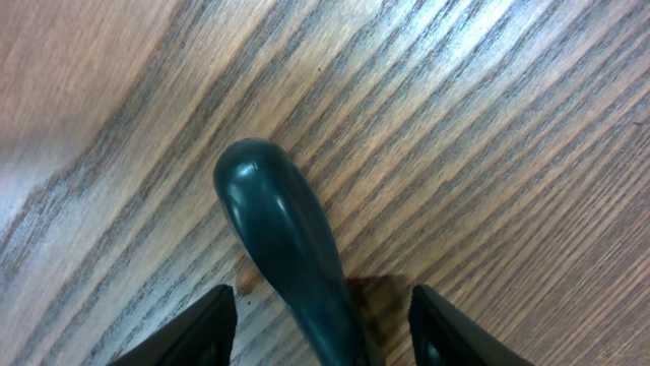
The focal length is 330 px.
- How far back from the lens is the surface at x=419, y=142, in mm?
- 91 mm.
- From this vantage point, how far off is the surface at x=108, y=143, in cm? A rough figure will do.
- 9 cm.
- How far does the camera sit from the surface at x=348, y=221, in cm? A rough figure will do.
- 10 cm.
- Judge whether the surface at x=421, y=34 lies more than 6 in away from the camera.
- No.
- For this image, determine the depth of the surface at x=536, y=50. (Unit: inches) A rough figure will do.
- 3 in.
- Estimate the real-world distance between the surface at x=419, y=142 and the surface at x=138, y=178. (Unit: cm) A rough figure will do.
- 8 cm.
